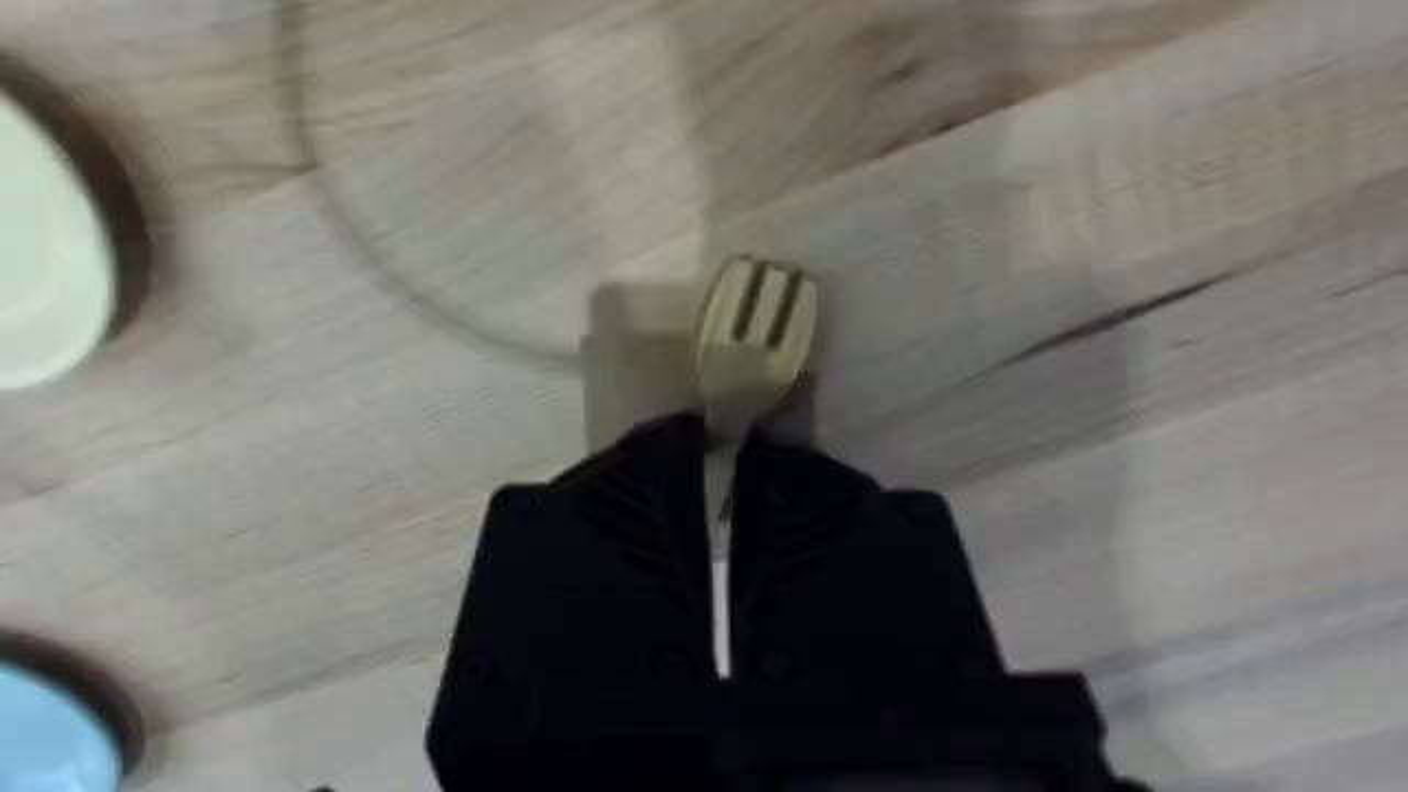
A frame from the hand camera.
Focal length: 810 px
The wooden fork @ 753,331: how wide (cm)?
The wooden fork @ 753,331: about 2.8cm.

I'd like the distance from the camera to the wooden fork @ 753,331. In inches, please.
It's 7.4in away.

